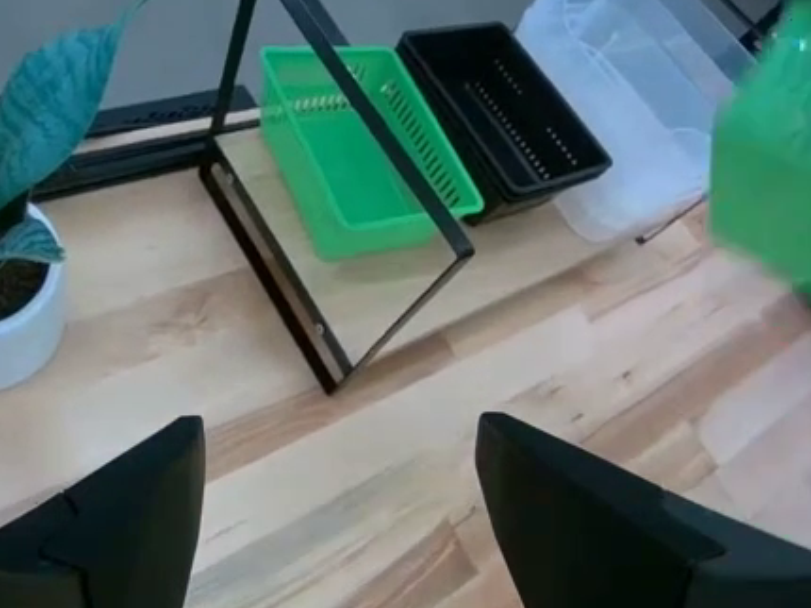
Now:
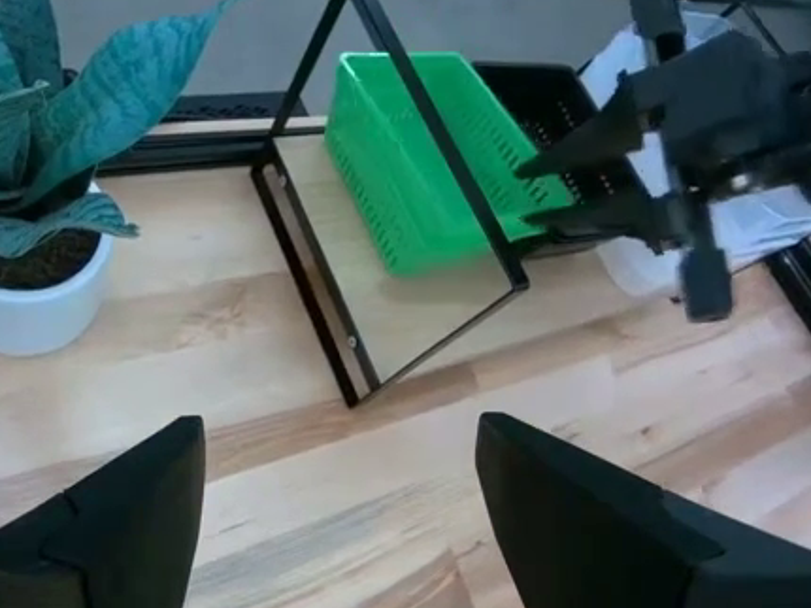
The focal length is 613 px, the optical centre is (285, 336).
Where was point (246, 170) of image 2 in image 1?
[193, 172]
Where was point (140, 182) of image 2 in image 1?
[90, 199]
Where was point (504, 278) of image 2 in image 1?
[449, 248]
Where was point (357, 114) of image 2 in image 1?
[292, 101]
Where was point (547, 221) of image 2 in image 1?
[496, 183]
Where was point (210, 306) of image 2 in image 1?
[175, 314]
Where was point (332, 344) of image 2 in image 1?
[303, 333]
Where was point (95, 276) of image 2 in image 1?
[51, 301]
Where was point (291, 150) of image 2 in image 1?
[234, 146]
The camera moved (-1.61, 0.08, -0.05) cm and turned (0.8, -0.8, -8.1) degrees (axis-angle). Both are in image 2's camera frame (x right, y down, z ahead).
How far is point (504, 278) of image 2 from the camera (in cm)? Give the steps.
In image 1: (449, 248)
Lens distortion: small
Corrected for the turn = (449, 248) rotated by (-0.8, 0.8, 8.1) degrees = (468, 281)
Shift in x = 468 − 504 = -36 px
Pixels from centre = 468 − 285 = 183 px
Depth = (focal length × move right − pixels from centre × move ahead) ÷ shift = (613 × (-1.61) − 183 × (-0.05)) ÷ (-36) = (-986.93 − (-9.15)) ÷ (-36) = -977.78 ÷ (-36) = 27.2 cm
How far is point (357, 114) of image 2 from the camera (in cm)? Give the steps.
In image 1: (292, 101)
Lens distortion: small
Corrected for the turn = (292, 101) rotated by (-0.8, 0.8, 8.1) degrees = (333, 115)
Shift in x = 333 − 357 = -24 px
Pixels from centre = 333 − 285 = 48 px
Depth = (focal length × move right − pixels from centre × move ahead) ÷ shift = (613 × (-1.61) − 48 × (-0.05)) ÷ (-24) = (-986.93 − (-2.4)) ÷ (-24) = -984.53 ÷ (-24) = 41.0 cm
